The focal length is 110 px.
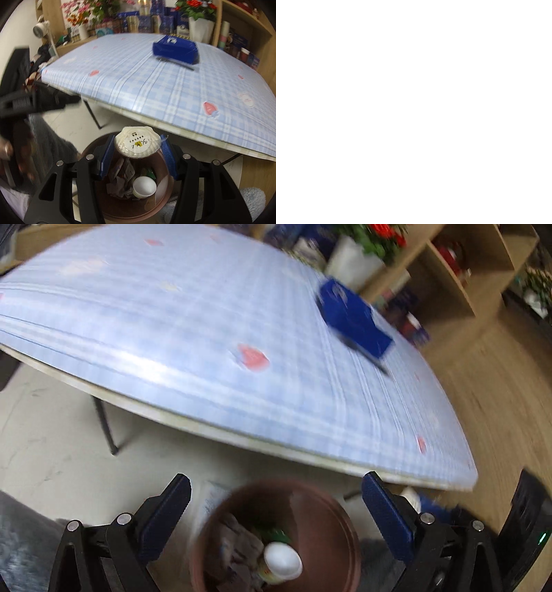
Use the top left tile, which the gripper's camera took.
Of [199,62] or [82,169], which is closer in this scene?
[82,169]

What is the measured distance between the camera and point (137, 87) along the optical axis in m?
0.184

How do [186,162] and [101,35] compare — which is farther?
[101,35]

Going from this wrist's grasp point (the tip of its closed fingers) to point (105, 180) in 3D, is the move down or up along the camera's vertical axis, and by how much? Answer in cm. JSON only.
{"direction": "down", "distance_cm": 24.3}

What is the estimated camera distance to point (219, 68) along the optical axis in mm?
242

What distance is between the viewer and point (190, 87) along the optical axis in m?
0.179

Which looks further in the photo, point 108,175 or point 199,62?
point 108,175

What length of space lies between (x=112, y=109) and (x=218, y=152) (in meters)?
0.713

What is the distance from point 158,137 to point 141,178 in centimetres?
30.5

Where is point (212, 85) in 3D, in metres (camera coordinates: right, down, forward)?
(0.160, -0.054, 0.184)

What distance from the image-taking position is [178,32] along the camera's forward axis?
0.655m

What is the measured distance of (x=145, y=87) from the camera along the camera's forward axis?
0.602ft

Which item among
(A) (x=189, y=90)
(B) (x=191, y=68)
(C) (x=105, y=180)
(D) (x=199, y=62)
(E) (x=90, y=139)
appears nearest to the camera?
(A) (x=189, y=90)

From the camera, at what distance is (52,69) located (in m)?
0.322

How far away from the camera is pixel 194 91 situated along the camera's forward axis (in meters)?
0.172

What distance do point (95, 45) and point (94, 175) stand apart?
0.561m

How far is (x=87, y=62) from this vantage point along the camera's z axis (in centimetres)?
28.8

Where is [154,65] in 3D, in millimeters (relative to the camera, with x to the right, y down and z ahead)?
(39, -110, 238)

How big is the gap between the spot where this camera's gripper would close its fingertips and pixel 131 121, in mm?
598

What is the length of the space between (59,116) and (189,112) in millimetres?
1039

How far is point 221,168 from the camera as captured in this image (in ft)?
0.176

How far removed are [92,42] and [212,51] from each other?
2.177ft

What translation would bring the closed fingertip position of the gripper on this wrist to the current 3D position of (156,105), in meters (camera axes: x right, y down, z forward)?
(0.027, -0.044, 0.035)

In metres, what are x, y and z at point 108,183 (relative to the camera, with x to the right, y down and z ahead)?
(-0.113, 0.278, 0.323)

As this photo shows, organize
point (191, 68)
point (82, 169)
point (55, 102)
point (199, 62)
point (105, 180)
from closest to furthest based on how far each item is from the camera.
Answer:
1. point (82, 169)
2. point (55, 102)
3. point (191, 68)
4. point (199, 62)
5. point (105, 180)

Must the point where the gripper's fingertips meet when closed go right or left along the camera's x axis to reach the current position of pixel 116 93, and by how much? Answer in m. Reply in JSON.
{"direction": "left", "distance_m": 0.040}
